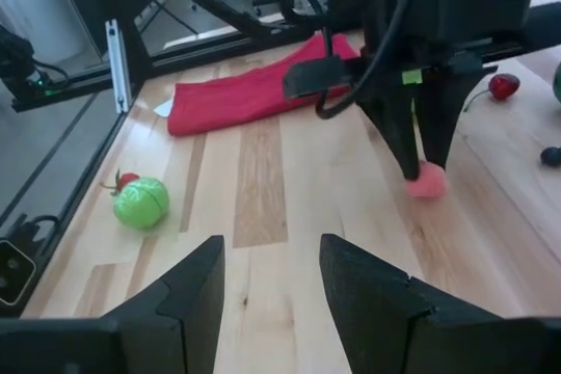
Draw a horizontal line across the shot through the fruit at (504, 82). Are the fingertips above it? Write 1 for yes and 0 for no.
0

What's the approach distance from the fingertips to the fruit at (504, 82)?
about 234 millimetres

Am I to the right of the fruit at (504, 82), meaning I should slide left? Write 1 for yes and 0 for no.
0

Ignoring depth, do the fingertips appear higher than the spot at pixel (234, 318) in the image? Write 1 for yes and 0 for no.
1

